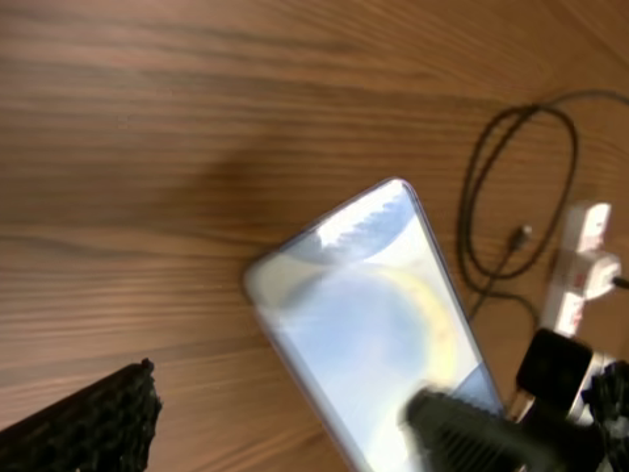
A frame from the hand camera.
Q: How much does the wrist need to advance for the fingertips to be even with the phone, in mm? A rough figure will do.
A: 73 mm
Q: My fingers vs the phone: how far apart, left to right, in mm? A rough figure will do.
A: Left: 4 mm
